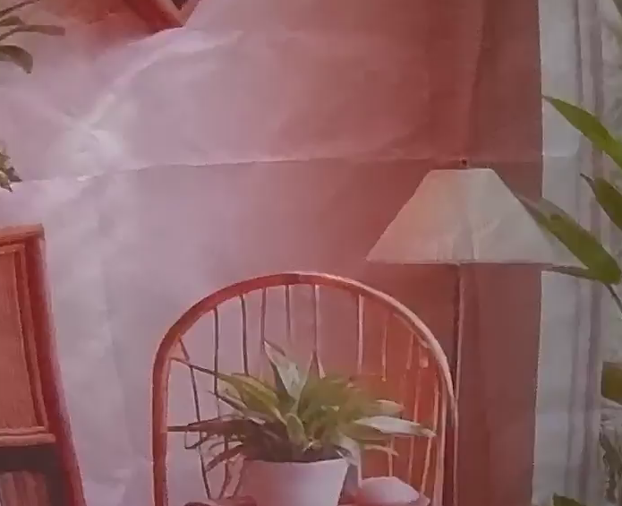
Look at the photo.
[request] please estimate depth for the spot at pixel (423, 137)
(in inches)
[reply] 32.5in.
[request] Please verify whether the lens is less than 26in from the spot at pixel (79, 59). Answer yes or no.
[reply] No.
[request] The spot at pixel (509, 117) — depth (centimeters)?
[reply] 81.7cm.
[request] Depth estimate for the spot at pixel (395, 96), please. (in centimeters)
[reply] 82.7cm.
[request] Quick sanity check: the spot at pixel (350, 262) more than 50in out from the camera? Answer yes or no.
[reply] No.
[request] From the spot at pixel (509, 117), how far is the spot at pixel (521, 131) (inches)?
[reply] 0.9in.
